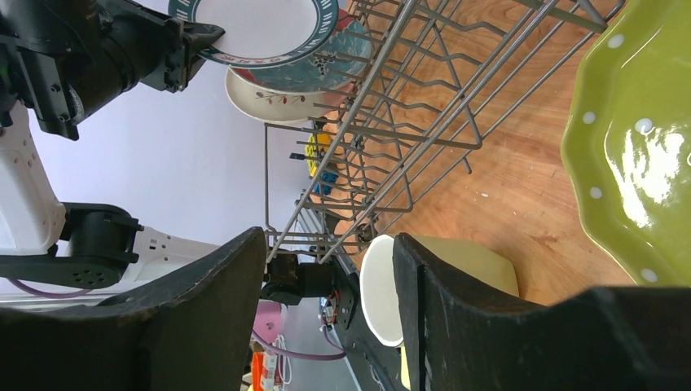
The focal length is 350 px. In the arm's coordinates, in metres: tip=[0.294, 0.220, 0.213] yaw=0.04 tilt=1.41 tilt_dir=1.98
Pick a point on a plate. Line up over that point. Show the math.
Plate: at (627, 138)
Going straight down, the gripper lands at: (611, 255)
Offset right in the picture: about 0.040 m
Offset up in the picture: about 0.059 m
Picture right, in the arm's axes = (cos(yaw), sin(yaw)) = (cos(0.04), sin(0.04)) = (0.999, 0.040)
Picture up, in the arm's axes = (-sin(yaw), cos(yaw)) = (-0.040, 0.999)
Move = offset right * picture right + offset up * picture up = 0.040 * (0.999, 0.040) + 0.059 * (-0.040, 0.999) = (0.038, 0.061) m
Target = tip + move = (0.294, 0.220) + (0.038, 0.061) = (0.332, 0.281) m
Length of the move = sqrt(0.038^2 + 0.061^2) = 0.072 m
Already lined up (within 0.02 m)? 0.072 >= 0.02, so no
